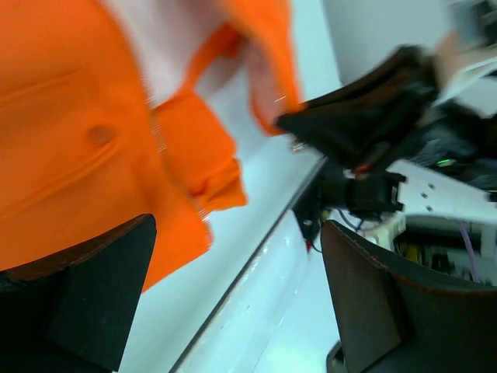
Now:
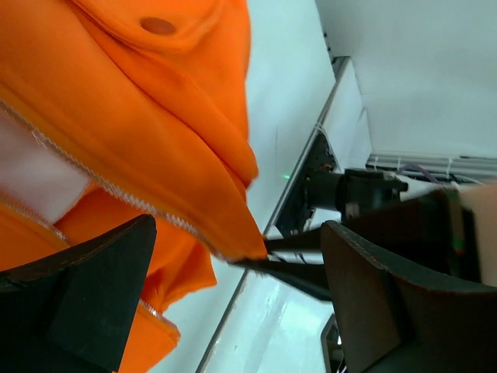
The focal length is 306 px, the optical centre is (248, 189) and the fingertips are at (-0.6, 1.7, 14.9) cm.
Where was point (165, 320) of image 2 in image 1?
[205, 223]
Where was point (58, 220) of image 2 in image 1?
[162, 103]
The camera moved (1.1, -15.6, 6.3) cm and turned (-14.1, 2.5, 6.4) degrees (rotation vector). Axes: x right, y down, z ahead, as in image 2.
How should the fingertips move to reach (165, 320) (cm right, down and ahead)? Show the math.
Same point in image 1: (205, 223)
Lens distortion: small
With the camera's turn undone = (205, 223) rotated by (14.1, -2.5, -6.4) degrees = (191, 153)
Parallax in y = 153 - 320 = -167 px
Pixels from centre = 153 - 189 = -36 px
Depth = (focal length * move down - pixels from centre * move ahead) / parallax = (306 * (-15.6) - (-36) * 6.3) / (-167) = (-4773.6 - (-226.8)) / (-167) = -4546.8 / (-167) = 27.2 cm
Right of the camera ~ -7.5 cm
Down from the camera ~ 11.8 cm
From the fingertips = (right, down, depth) - fingertips = (-7.5, 11.8, 27.2) - (-0.6, 1.7, 14.9) = (-6.9, 10.1, 12.3) cm
Is that point where the fingertips would close? no
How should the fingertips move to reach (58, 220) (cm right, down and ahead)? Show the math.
Same point in image 1: (162, 103)
Lens distortion: small
With the camera's turn undone = (162, 103) rotated by (14.1, -2.5, -6.4) degrees = (123, 25)
Parallax in y = 25 - 220 = -195 px
Pixels from centre = 25 - 189 = -164 px
Depth = (focal length * move down - pixels from centre * move ahead) / parallax = (306 * (-15.6) - (-164) * 6.3) / (-195) = (-4773.6 - (-1033.2)) / (-195) = -3740.4 / (-195) = 19.2 cm
Right of the camera ~ -12.1 cm
Down from the camera ~ 2.0 cm
From the fingertips = (right, down, depth) - fingertips = (-12.1, 2.0, 19.2) - (-0.6, 1.7, 14.9) = (-11.5, 0.3, 4.3) cm
Is that point where the fingertips would close? no
